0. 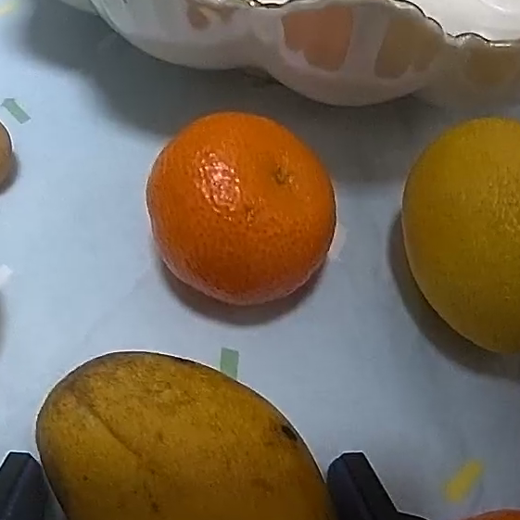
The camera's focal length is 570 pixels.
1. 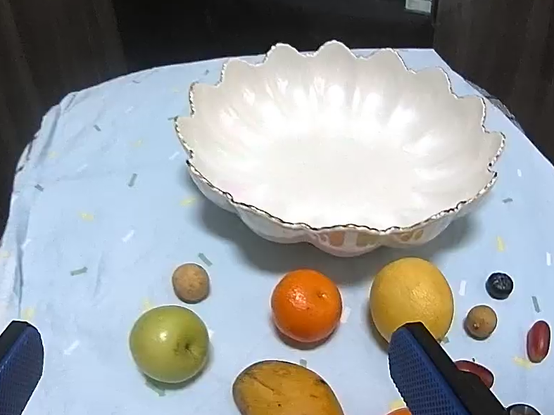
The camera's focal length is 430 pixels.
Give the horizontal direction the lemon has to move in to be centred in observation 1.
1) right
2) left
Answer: 2
